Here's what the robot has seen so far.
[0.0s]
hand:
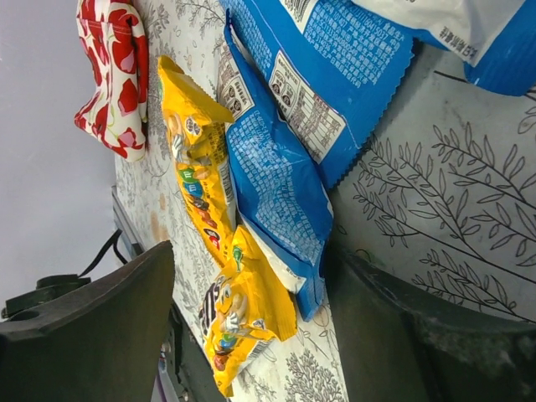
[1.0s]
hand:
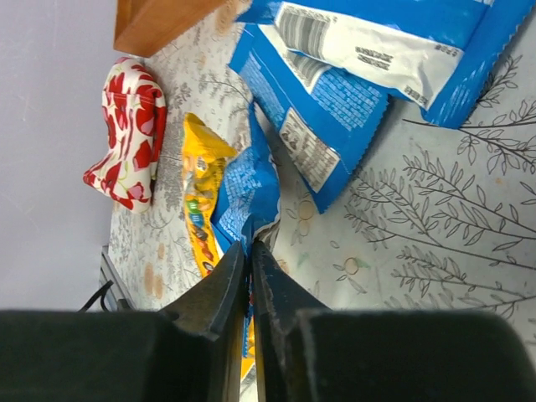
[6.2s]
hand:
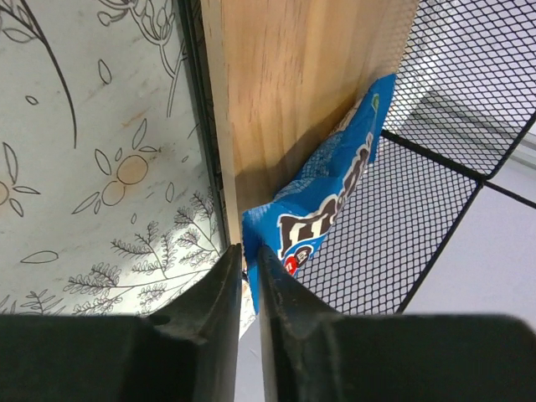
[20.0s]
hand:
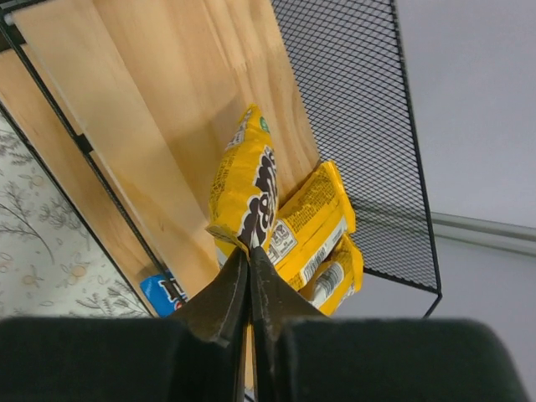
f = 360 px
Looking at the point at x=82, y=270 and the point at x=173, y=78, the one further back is the point at x=82, y=270.
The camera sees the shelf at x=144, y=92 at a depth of 8 inches.
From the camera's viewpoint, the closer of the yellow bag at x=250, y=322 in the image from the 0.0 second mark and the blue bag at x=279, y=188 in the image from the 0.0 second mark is the blue bag.
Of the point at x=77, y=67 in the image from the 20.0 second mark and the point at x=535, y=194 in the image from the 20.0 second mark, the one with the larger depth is the point at x=535, y=194 in the image from the 20.0 second mark.
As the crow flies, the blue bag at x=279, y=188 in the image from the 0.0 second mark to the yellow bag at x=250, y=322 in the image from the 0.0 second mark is 3 inches.
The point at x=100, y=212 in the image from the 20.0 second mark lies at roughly 13 inches from the camera.
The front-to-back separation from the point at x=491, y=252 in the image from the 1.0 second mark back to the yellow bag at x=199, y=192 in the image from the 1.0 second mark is 4 inches.
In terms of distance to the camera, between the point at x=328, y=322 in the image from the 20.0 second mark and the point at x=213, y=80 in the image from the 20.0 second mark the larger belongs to the point at x=213, y=80 in the image from the 20.0 second mark.
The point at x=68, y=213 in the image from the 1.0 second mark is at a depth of 25 inches.
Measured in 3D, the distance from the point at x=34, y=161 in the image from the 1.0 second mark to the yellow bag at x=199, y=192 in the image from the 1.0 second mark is 21 inches.
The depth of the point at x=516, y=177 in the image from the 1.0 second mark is 5 inches.
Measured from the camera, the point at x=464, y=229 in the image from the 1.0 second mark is 5 inches away.
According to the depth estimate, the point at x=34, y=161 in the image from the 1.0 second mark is 24 inches from the camera.
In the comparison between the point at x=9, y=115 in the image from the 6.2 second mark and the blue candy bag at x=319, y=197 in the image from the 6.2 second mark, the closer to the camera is the point at x=9, y=115 in the image from the 6.2 second mark.
